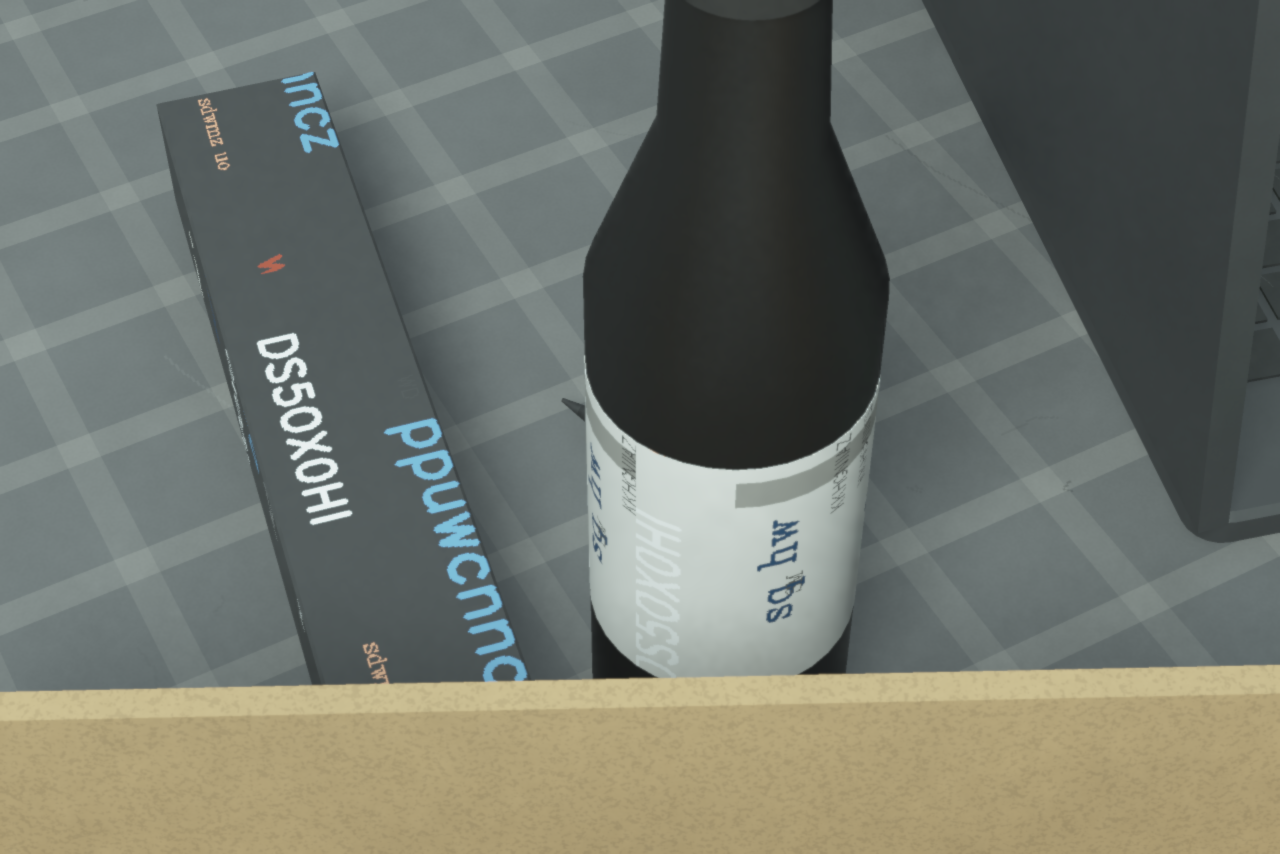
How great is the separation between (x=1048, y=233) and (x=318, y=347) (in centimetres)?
20.7

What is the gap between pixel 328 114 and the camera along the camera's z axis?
645 mm

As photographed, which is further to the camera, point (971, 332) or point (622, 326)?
point (971, 332)

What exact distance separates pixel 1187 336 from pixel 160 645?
25.6cm

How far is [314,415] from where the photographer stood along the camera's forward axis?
22.55 inches

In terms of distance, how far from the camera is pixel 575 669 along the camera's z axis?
57.0 cm

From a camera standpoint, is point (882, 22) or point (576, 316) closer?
point (576, 316)

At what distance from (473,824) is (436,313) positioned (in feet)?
0.751

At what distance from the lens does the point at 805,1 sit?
397 millimetres

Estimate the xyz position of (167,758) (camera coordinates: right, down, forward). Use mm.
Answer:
(-85, 60, 427)

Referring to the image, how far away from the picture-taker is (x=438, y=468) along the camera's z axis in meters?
0.562

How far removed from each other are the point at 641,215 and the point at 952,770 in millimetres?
117

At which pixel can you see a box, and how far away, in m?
(331, 397), 0.577 m

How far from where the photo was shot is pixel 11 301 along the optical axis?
650 mm

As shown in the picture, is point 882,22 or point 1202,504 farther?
point 882,22

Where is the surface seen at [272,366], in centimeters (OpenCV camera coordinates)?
(-9.0, -1.5, 58.3)

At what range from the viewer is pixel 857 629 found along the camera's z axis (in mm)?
578

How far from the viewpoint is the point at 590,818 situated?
0.446m
